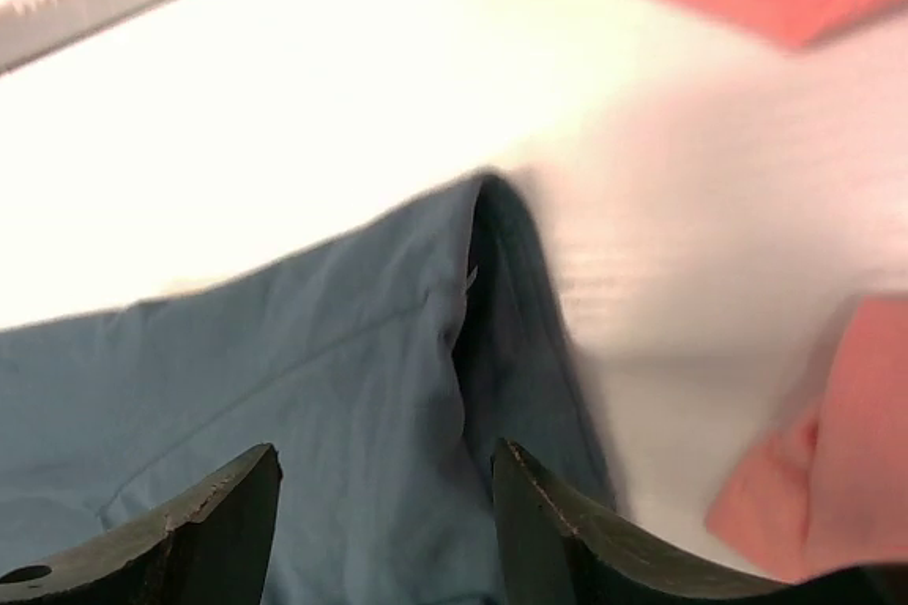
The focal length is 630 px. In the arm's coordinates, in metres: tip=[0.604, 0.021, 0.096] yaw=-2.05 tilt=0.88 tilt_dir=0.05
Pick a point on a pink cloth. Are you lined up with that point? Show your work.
Pink cloth: pixel (811, 504)
Spot straight below the gripper: (443, 429)
Error right in the image ≈ 0.088 m
Error up in the image ≈ -0.011 m
Image right, in the arm's axes = (cos(yaw), sin(yaw)) = (cos(-2.05), sin(-2.05)) = (-0.461, -0.887)
Image up, in the arm's axes = (-sin(yaw), cos(yaw)) = (0.887, -0.461)
Move = error right × image right + error up × image up = 0.088 × (-0.461, -0.887) + (-0.011) × (0.887, -0.461) = (-0.050, -0.073) m
New position = tip + move = (0.604, 0.021) + (-0.050, -0.073) = (0.554, -0.052) m
Length of the move = √((-0.050)² + (-0.073)²) = 0.088 m
Lined up (within 0.02 m)? 0.088 ≥ 0.02, so no
